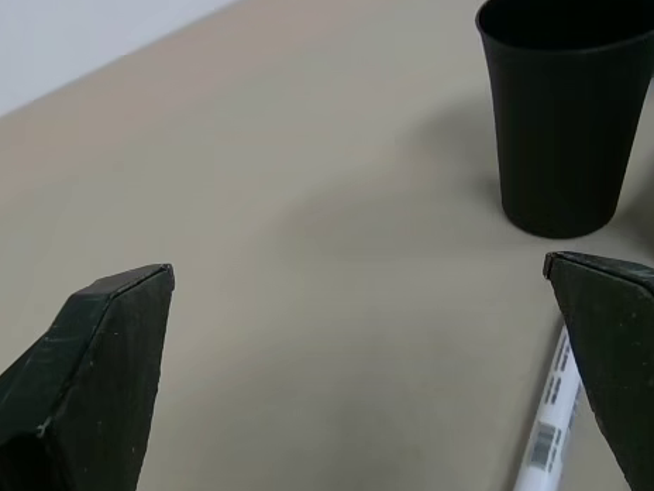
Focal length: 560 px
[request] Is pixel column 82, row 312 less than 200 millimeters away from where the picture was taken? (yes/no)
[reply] Yes
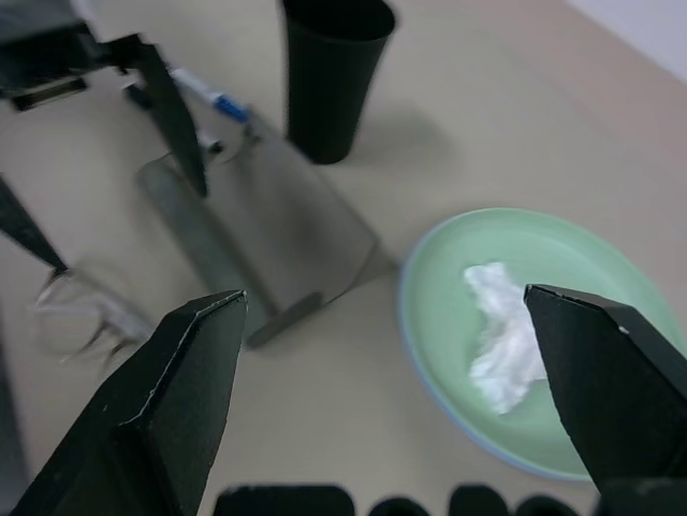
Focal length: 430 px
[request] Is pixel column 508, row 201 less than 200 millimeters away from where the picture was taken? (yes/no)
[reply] No
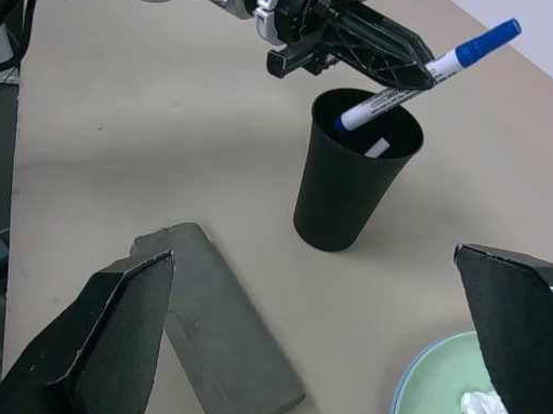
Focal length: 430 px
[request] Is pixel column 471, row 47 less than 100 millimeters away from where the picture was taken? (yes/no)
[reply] No
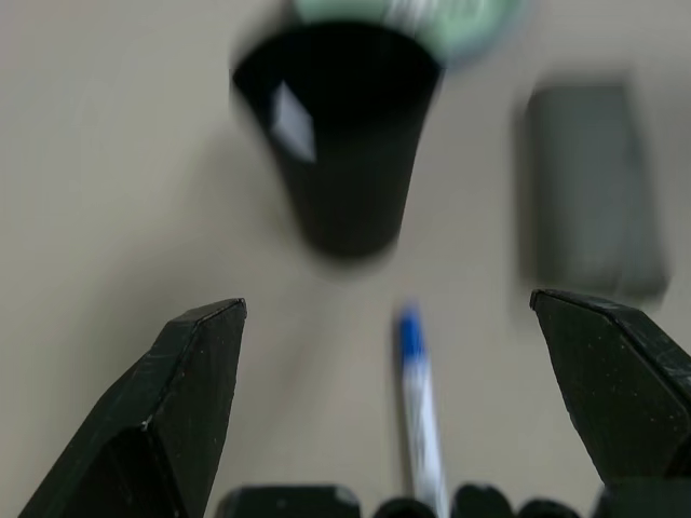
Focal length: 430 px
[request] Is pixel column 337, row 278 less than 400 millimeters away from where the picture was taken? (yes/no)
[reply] Yes
